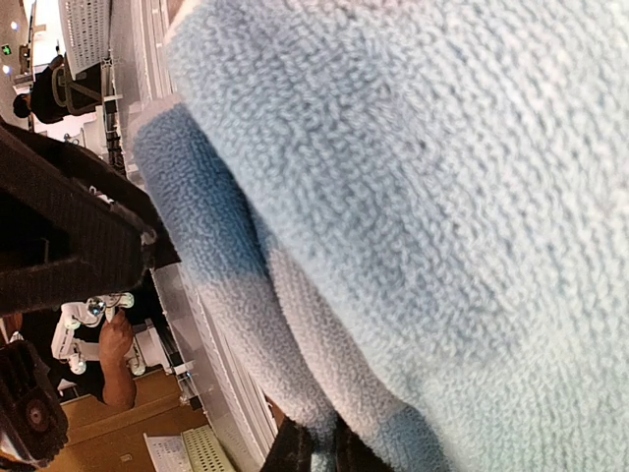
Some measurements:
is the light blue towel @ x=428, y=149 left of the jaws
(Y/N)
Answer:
N
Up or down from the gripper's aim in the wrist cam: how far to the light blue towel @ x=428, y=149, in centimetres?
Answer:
up by 8.0 cm
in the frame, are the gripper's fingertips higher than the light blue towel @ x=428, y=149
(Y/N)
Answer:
N
